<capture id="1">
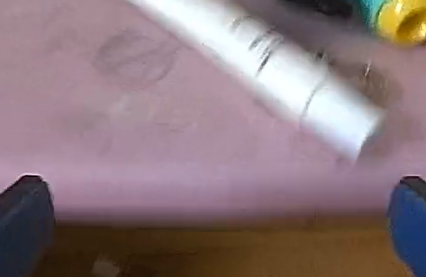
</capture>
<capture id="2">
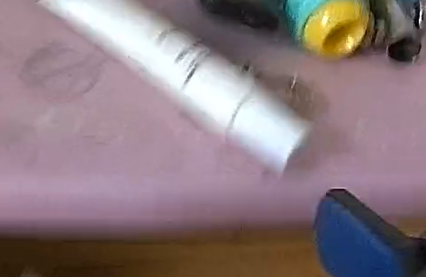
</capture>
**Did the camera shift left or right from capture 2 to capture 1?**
Left

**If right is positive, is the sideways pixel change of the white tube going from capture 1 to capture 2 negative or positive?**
Negative

